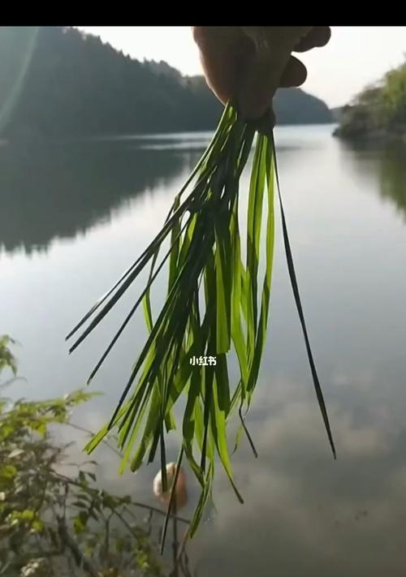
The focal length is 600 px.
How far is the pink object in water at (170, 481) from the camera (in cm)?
77.3
